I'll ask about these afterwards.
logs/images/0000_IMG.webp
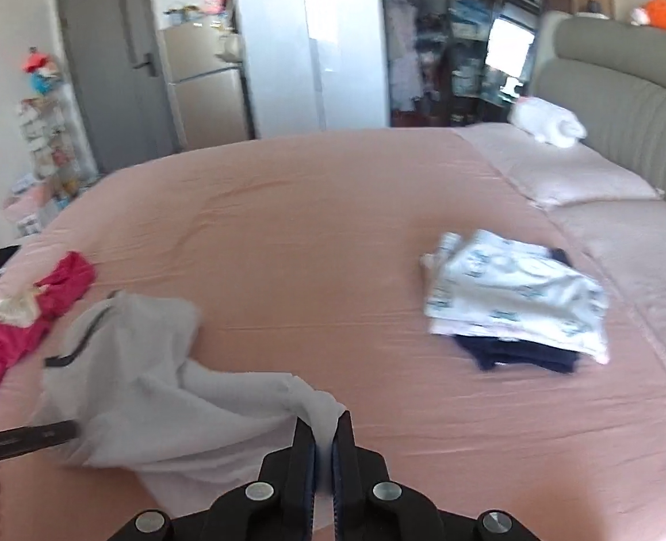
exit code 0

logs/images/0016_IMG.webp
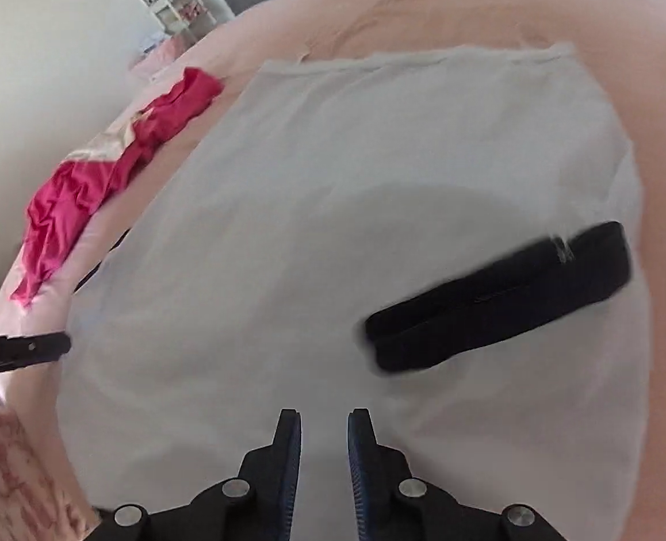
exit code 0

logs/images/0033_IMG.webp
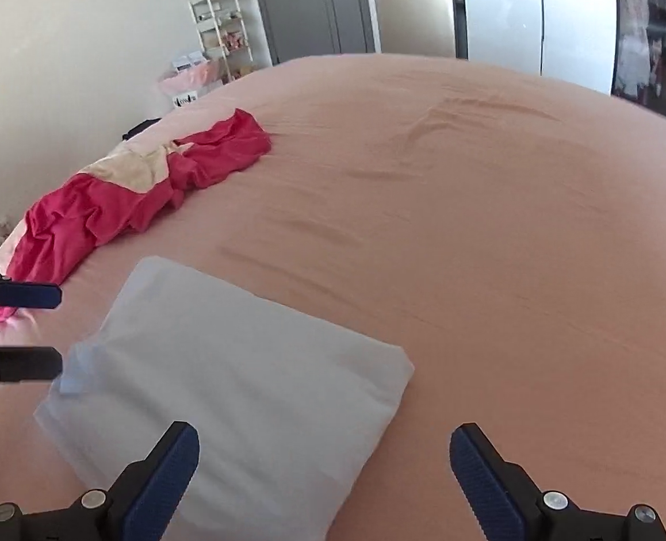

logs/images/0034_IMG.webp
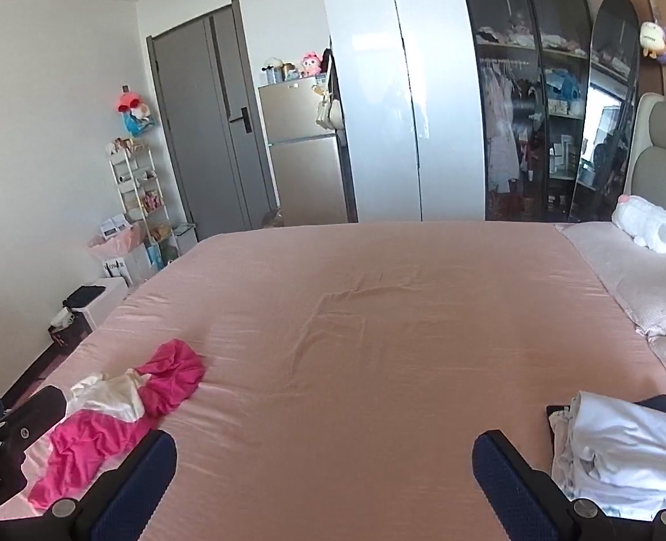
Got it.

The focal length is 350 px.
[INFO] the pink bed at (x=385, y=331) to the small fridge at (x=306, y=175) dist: 1646 millimeters.
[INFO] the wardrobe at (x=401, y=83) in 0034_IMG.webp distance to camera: 1754 millimeters.
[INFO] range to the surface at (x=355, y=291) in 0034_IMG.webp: 930 millimeters.
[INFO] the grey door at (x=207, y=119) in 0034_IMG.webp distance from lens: 2577 millimeters.
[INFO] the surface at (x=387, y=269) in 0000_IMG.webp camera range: 488 millimeters.
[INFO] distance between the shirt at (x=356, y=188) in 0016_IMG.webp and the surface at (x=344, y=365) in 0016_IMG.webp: 120 millimeters.
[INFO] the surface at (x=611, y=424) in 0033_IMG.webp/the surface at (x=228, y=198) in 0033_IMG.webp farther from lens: The surface at (x=228, y=198) in 0033_IMG.webp.
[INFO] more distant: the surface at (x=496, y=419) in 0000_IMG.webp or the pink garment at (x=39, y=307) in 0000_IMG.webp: The pink garment at (x=39, y=307) in 0000_IMG.webp.
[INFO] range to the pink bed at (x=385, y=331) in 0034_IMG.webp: 755 millimeters.
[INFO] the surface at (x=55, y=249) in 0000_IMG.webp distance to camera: 728 millimeters.
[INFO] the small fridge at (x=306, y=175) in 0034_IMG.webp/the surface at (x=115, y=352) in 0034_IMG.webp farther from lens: The small fridge at (x=306, y=175) in 0034_IMG.webp.
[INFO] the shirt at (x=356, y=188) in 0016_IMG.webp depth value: 232 millimeters.
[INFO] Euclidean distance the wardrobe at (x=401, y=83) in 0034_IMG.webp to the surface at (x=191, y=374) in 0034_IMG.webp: 1786 millimeters.
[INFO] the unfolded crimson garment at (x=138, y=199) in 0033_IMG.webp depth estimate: 374 millimeters.
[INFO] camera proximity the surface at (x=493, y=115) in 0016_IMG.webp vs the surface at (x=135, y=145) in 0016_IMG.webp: The surface at (x=493, y=115) in 0016_IMG.webp.
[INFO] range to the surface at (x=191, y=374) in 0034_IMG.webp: 677 millimeters.
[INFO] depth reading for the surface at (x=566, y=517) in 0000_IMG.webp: 204 millimeters.
